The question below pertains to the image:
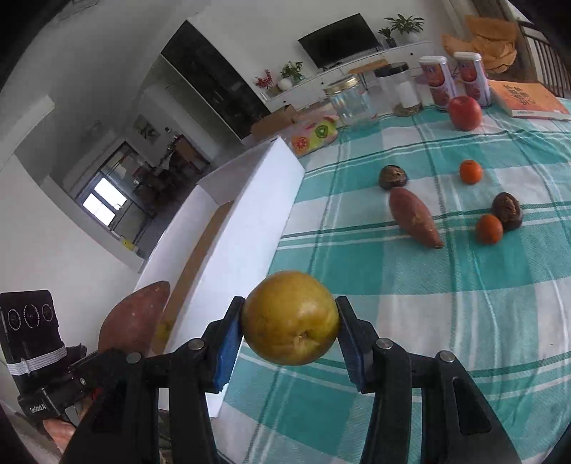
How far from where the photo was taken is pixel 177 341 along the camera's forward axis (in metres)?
0.201

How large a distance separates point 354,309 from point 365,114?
42.3 cm

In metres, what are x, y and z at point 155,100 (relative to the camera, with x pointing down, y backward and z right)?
(-2.769, -2.932, -2.548)

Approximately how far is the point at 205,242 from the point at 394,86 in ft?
1.877

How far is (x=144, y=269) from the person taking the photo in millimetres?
428

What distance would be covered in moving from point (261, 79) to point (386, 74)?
2.907m

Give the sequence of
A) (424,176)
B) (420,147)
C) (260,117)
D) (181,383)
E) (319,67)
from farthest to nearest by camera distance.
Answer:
(260,117) > (319,67) > (420,147) > (424,176) > (181,383)

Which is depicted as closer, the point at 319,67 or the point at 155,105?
the point at 319,67

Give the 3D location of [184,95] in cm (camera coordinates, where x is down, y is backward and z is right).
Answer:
(-299.6, -326.6, -208.9)

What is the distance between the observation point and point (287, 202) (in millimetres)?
389

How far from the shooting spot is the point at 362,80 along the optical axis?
1903 mm

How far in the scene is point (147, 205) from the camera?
14.607ft

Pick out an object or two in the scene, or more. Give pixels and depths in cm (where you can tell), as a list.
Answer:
- orange book (528,100)
- yellow-green pear (290,318): 8.8 cm
- glass jar (351,101)
- fruit-print pouch (313,135): 48.3 cm
- red apple (464,112)
- black-lidded jar (399,89): 33.4 cm

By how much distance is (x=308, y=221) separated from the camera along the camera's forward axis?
1.171 feet

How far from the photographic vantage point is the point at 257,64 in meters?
2.213

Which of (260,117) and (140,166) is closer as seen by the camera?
(260,117)

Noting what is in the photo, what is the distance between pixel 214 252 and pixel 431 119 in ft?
1.543

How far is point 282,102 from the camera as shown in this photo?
8.364 feet
